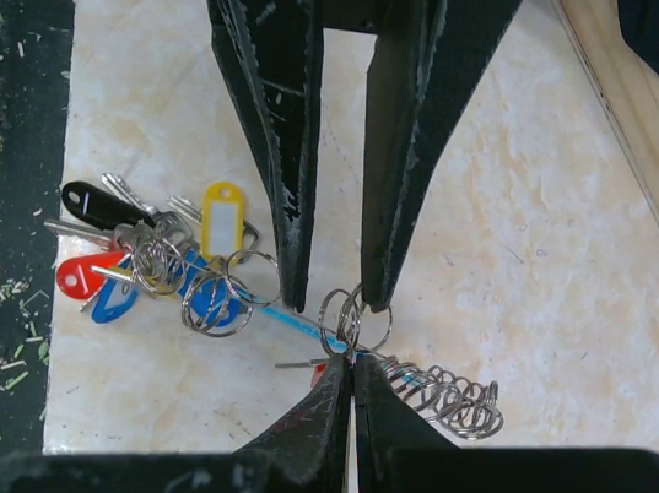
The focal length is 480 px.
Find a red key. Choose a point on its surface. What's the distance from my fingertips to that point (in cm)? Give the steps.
Where the fingertips would meet: at (357, 363), depth ≈ 14.9 cm
Red key: at (79, 281), depth ≈ 24.1 cm
Ahead = object depth - fingertip depth = 24.1 - 14.9 = 9.2 cm
Right of the fingertips ≈ -14.3 cm
Down from the fingertips ≈ -2.9 cm
Straight-line distance = √(ahead² + right² + down²) = √(9.2² + (-14.3)² + (-2.9)²) = 17.2 cm
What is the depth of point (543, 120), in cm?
35.8
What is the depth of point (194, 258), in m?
0.26
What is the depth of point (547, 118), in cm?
36.0
